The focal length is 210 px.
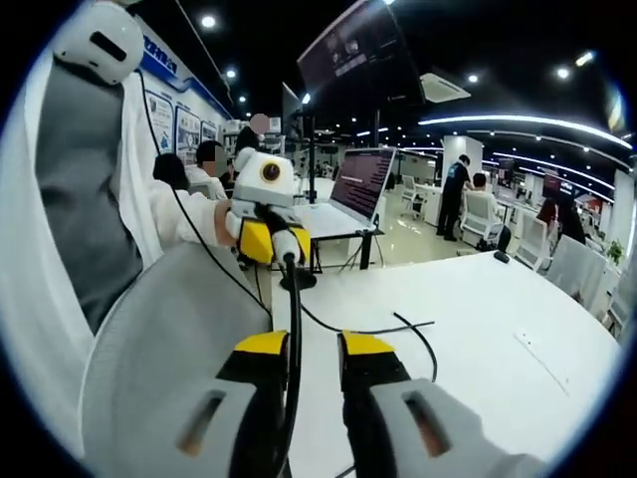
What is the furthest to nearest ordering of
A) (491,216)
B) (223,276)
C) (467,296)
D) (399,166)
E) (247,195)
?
1. (399,166)
2. (491,216)
3. (467,296)
4. (223,276)
5. (247,195)

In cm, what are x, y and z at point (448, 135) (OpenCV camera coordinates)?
(359.8, -291.3, 445.7)

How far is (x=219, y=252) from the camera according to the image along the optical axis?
14.06 inches

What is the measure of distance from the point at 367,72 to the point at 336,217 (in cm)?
49.1

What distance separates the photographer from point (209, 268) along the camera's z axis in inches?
12.50

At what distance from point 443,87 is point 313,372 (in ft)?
12.16

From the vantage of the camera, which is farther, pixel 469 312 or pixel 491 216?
pixel 491 216

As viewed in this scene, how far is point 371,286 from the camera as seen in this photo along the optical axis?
1.948 feet

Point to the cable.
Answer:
(293, 329)

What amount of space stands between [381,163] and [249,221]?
1.726ft

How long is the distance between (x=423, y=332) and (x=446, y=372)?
0.13 m

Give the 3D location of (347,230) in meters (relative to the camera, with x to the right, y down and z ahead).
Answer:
(0.085, -0.031, 0.605)

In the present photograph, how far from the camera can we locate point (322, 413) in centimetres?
24.1

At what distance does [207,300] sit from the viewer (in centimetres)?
28.1

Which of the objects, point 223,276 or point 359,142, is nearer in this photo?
point 223,276

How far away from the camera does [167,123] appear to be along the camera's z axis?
171.7cm

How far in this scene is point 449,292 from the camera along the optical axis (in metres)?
0.55

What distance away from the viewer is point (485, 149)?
159.58 inches
